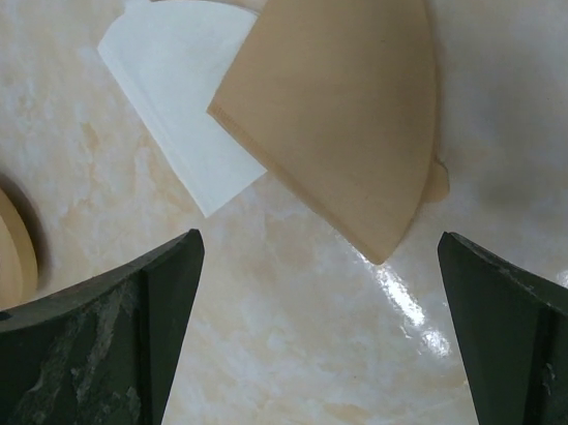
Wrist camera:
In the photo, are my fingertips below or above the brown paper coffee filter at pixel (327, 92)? below
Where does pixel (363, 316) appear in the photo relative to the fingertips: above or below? below
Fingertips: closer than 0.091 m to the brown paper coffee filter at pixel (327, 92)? yes
